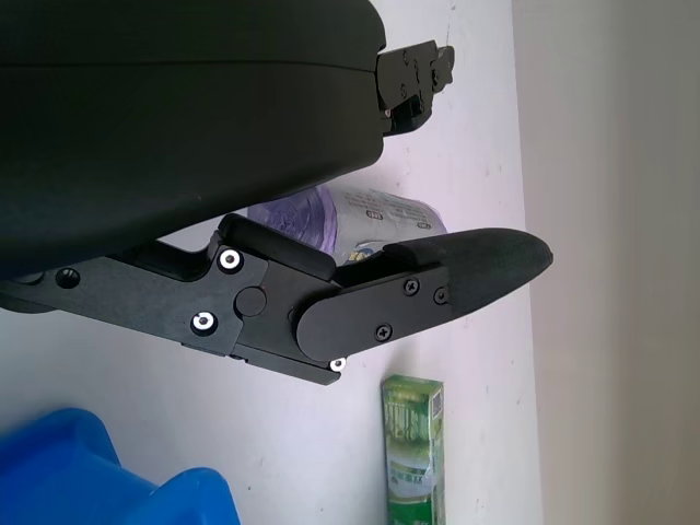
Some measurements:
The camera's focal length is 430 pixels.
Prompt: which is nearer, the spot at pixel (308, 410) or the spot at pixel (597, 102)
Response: That's the spot at pixel (308, 410).

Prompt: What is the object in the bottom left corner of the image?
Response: A blue plastic container.

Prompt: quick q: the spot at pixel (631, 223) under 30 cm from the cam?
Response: no

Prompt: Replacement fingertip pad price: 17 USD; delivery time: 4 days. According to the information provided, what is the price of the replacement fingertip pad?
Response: The replacement fingertip pad is priced at 17 USD.

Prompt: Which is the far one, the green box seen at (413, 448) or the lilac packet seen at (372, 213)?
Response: The green box, it's more distant.

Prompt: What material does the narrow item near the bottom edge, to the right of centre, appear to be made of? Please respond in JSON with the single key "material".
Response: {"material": "cardboard"}

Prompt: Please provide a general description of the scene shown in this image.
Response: A black robotic gripper extends from the left across a white surface, partly covering a purple roll-shaped item with a printed label. A narrow green box and a blue container also rest on the surface. A plain, pale area runs along the right side of the image.

